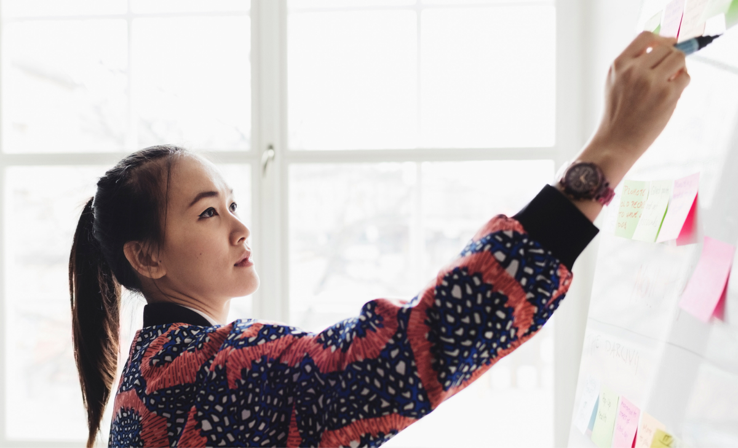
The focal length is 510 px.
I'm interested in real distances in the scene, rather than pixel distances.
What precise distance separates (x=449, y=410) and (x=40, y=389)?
133 centimetres

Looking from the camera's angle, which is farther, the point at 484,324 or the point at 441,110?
the point at 441,110

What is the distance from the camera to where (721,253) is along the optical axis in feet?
2.09

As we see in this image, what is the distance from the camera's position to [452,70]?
1538 mm

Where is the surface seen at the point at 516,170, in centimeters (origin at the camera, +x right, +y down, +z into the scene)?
(43, -16, 151)

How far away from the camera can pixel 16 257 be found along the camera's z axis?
169 cm

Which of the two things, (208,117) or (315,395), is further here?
(208,117)

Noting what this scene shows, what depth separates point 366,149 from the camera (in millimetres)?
1525

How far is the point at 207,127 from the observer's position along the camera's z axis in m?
1.60

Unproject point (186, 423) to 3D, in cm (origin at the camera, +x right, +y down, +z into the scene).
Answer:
(-23, 25, 64)

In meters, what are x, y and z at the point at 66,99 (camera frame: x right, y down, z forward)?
(-0.97, -0.40, 1.65)

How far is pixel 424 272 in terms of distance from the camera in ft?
5.08

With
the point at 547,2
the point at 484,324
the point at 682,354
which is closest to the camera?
the point at 484,324

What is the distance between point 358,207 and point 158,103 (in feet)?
2.33

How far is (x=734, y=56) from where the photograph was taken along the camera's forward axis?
0.64 meters

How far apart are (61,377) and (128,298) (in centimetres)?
86

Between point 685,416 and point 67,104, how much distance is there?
1810 millimetres

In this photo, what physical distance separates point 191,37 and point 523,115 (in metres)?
1.05

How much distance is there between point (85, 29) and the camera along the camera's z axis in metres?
1.64

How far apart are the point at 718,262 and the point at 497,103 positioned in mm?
979

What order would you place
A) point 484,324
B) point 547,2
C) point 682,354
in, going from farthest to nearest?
point 547,2, point 682,354, point 484,324

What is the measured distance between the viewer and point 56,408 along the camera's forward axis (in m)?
1.68

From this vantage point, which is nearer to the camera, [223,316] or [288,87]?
[223,316]
